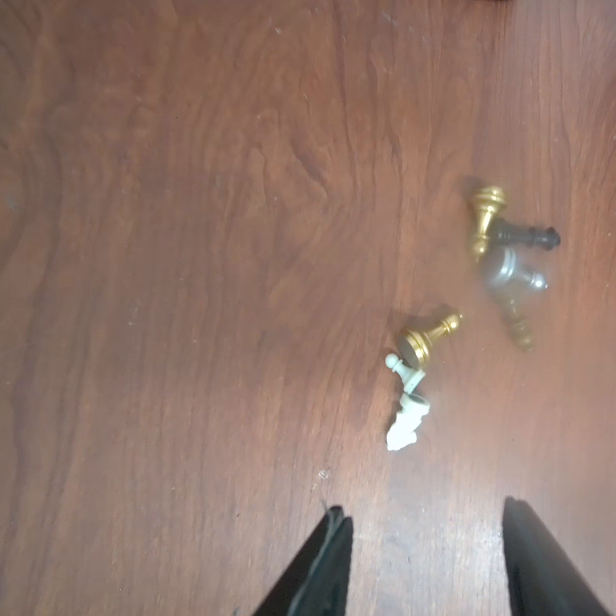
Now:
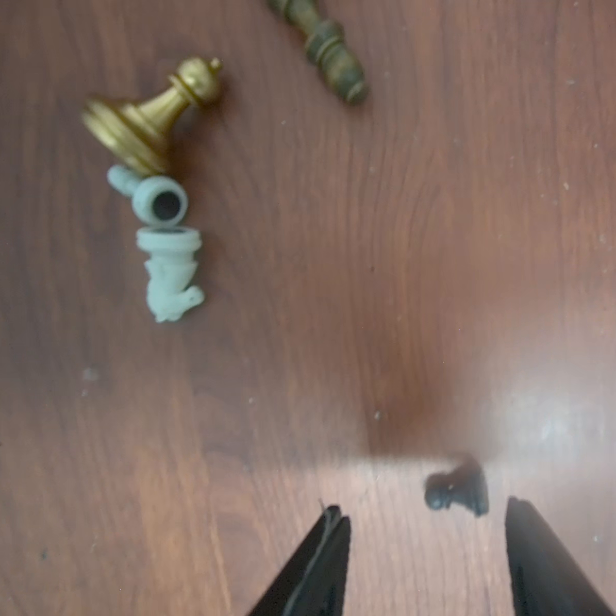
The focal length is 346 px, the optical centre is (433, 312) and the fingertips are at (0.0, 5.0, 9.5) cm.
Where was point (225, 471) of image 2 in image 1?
[393, 560]
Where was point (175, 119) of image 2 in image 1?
[438, 340]
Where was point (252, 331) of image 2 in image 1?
[436, 464]
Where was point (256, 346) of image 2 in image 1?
[436, 474]
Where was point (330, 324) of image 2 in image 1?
[483, 468]
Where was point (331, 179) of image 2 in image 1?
[501, 384]
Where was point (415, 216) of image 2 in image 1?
[541, 414]
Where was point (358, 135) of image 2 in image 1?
[519, 364]
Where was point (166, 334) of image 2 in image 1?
[382, 457]
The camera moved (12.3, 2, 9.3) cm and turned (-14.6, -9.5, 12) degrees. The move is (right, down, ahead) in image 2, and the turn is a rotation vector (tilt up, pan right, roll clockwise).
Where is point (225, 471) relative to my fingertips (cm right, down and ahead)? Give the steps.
Match in image 1: (393, 560)
Lens distortion: small
Corrected for the turn = (393, 560) rotated by (14.6, 9.5, -12) degrees = (489, 443)
Shift in x = 489 - 225 = 264 px
Pixels from centre = 489 - 433 = 56 px
Depth = (focal length · move right - pixels from centre · move ahead) / shift = (346 · 12.3 - 56 · 9.3) / 264 = (4255.8 - 520.8) / 264 = 3735 / 264 = 14.1 cm
Right of the camera ≈ -8.4 cm
Down from the camera ≈ 6.1 cm
Offset = (right, down, depth) - fingertips = (-8.4, 6.1, 14.1) - (0.0, 5.0, 9.5) = (-8.4, 1.1, 4.6) cm
Between the fingers? no
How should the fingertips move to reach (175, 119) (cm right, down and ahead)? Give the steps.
Match in image 1: (438, 340)
Lens distortion: small
Corrected for the turn = (438, 340) rotated by (14.6, 9.5, -12) degrees = (493, 243)
Shift in x = 493 - 175 = 318 px
Pixels from centre = 493 - 433 = 60 px
Depth = (focal length · move right - pixels from centre · move ahead) / shift = (346 · 12.3 - 60 · 9.3) / 318 = (4255.8 - 558) / 318 = 3697.8 / 318 = 11.6 cm
Right of the camera ≈ -8.7 cm
Down from the camera ≈ -6.1 cm
Offset = (right, down, depth) - fingertips = (-8.7, -6.1, 11.6) - (0.0, 5.0, 9.5) = (-8.7, -11.1, 2.1) cm
Between the fingers? no
